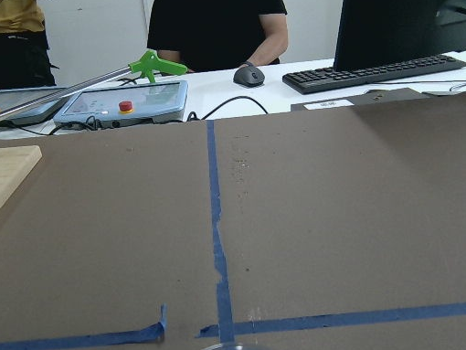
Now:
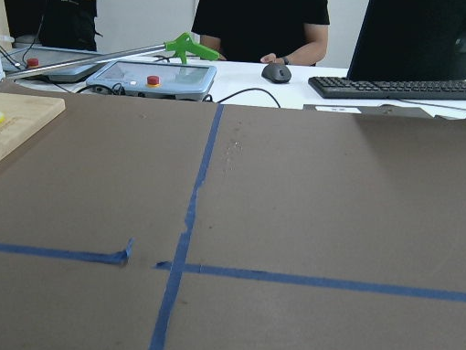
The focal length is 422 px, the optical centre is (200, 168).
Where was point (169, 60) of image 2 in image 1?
[136, 82]
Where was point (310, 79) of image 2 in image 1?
[284, 77]
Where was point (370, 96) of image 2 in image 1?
[349, 84]
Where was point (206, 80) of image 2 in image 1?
[180, 97]
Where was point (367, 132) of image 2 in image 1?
[372, 123]
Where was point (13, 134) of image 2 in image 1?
out of view
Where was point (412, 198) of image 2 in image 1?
[450, 190]
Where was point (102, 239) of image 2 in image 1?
[126, 311]
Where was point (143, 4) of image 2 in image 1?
[93, 28]
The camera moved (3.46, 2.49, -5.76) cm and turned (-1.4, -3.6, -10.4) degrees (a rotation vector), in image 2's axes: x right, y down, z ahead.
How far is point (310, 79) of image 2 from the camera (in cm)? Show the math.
Match in image 1: (284, 77)
Lens distortion: small
Without the rotation = (284, 77) rotated by (1.4, 3.6, 10.4) degrees = (329, 84)
Parallax in x = 329 − 310 = 19 px
Pixels from centre = 329 − 200 = 129 px
Depth = (focal length × move right − pixels from centre × move ahead) / parallax = (422 × 3.46 − 129 × (-5.76)) / 19 = (1460.12 − (-743.04)) / 19 = 2203.16 / 19 = 116.0 cm
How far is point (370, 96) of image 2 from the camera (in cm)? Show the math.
Match in image 1: (349, 84)
Lens distortion: small
Without the rotation = (349, 84) rotated by (1.4, 3.6, 10.4) degrees = (394, 103)
Parallax in x = 394 − 370 = 24 px
Pixels from centre = 394 − 200 = 194 px
Depth = (focal length × move right − pixels from centre × move ahead) / parallax = (422 × 3.46 − 194 × (-5.76)) / 24 = (1460.12 − (-1117.44)) / 24 = 2577.56 / 24 = 107.4 cm
